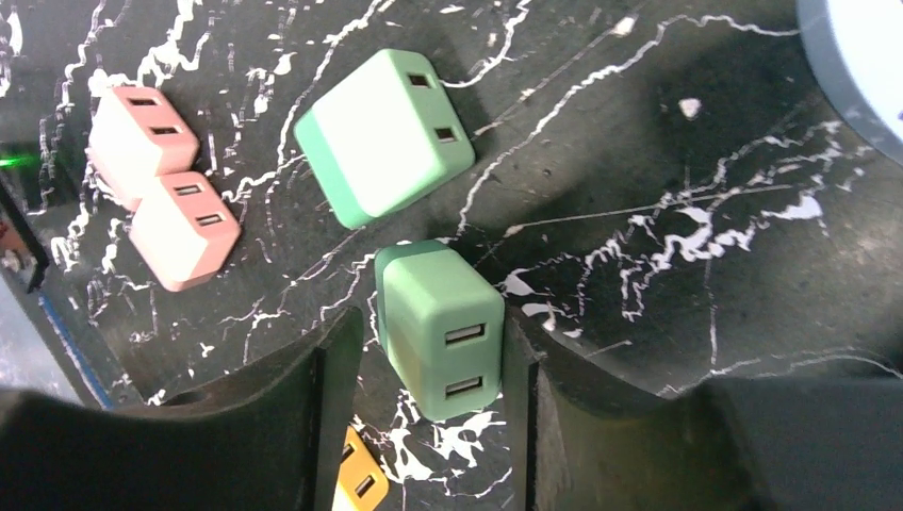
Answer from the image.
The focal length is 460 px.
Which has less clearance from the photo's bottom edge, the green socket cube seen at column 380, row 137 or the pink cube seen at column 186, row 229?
The pink cube
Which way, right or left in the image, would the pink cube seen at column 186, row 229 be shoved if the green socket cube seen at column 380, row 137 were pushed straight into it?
Left
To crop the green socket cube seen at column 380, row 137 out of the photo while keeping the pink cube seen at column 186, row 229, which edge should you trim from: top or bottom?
Top
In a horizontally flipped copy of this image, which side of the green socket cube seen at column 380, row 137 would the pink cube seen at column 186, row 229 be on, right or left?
Right
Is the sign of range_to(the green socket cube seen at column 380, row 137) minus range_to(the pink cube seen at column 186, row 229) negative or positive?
Negative
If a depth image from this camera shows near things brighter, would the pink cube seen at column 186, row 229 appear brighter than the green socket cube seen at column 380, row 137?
No
